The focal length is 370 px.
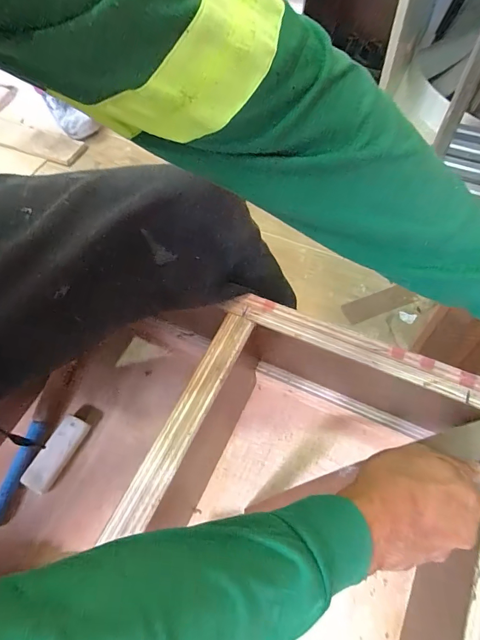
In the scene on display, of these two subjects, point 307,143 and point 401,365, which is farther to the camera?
point 401,365

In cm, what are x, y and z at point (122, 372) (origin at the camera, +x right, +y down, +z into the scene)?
(-18.4, 8.2, 58.5)

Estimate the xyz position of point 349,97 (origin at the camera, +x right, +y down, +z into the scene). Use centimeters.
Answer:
(6.8, -13.8, 23.1)

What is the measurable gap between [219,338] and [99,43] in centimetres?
30.5

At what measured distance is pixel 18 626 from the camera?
0.549 ft

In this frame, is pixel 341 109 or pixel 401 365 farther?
pixel 401 365

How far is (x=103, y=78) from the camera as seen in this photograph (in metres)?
0.185

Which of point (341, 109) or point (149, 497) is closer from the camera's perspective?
point (341, 109)

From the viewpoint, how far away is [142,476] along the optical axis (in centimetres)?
36.2

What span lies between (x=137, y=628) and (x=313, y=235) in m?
0.266

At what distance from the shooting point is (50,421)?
535 mm

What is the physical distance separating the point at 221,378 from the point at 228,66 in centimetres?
29.0

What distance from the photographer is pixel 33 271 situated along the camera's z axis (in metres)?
0.367

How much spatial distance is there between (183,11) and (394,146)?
0.495ft

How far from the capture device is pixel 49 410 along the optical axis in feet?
1.773

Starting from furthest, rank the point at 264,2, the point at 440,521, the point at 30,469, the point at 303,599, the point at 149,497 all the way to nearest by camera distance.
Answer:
1. the point at 30,469
2. the point at 149,497
3. the point at 440,521
4. the point at 303,599
5. the point at 264,2

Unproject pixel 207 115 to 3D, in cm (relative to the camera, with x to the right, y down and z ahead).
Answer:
(-1.8, -11.3, 20.6)

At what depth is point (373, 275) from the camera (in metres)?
0.880

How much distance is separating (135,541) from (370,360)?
11.03 inches

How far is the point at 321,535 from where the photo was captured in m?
0.231

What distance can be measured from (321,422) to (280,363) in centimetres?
9.8

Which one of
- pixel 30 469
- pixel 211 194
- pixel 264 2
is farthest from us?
pixel 30 469

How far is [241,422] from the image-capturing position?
531 millimetres
